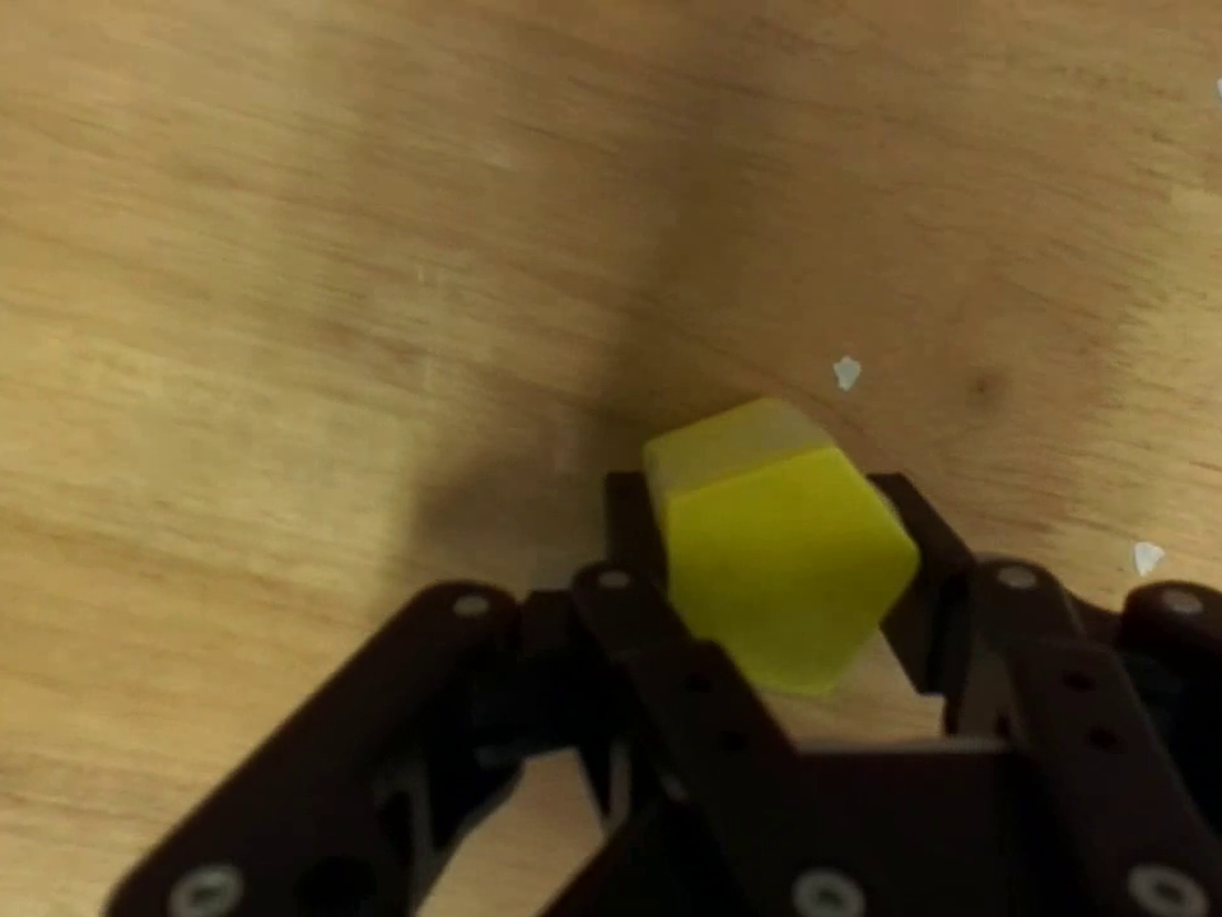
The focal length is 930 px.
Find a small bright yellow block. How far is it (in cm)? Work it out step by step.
Location: (791, 559)
Edge pixels: (652, 439), (876, 632)
Size in the image = sqrt((876 - 652)**2 + (632 - 439)**2) = 296 px
Real size ~ 4.8 cm
Depth = focal length * real size / size in the image = 930 * 4.8 / 296 = 15.1 cm
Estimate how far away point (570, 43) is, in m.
0.151
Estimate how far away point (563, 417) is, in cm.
16.6
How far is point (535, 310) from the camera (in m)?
0.161
